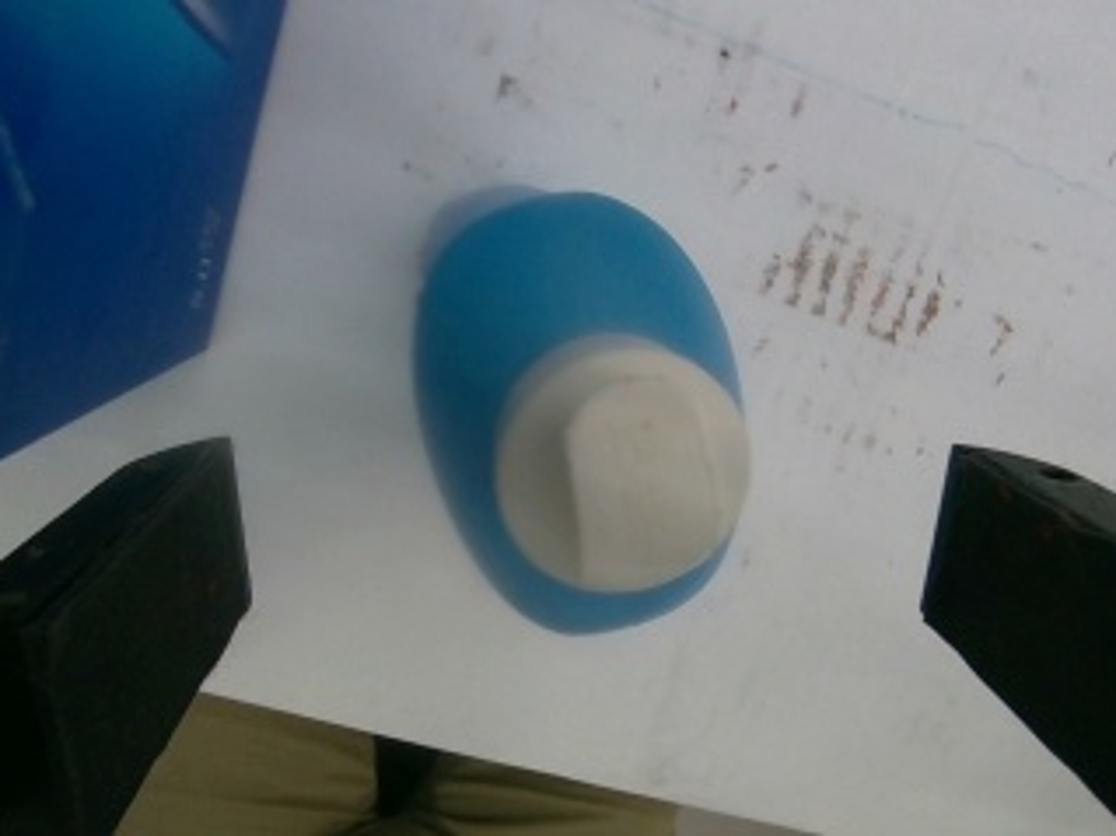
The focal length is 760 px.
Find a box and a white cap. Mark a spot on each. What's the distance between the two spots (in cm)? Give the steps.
Box: pixel (8, 138), depth ≈ 11.1 cm
White cap: pixel (624, 442), depth ≈ 8.4 cm
Offset across the image ≈ 9.7 cm
Depth offset = 11.1 − 8.4 = 2.7 cm
Distance = √(offset across the image² + depth offset²) = √(9.7² + 2.7²) = 10.1 cm
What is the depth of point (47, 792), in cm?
6.2
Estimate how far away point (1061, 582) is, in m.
0.075
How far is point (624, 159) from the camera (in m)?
0.261
